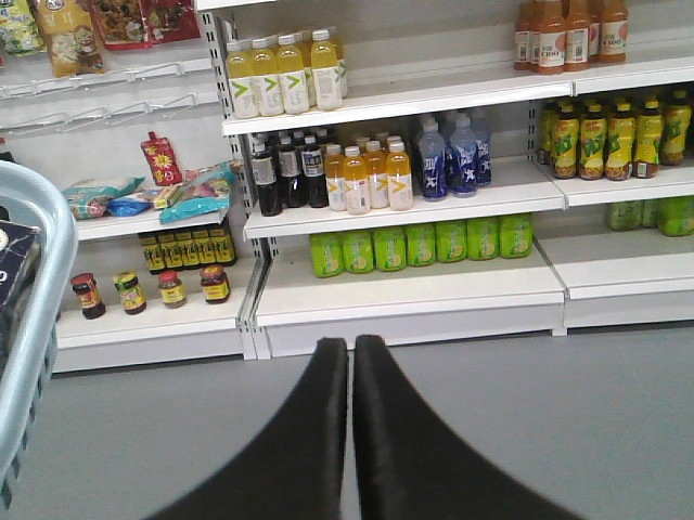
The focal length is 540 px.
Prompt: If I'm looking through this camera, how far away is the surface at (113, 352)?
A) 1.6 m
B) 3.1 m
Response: A

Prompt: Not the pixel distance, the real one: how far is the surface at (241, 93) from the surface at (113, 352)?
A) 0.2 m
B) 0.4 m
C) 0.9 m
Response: C

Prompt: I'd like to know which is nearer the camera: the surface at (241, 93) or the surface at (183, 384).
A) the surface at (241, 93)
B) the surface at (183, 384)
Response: A

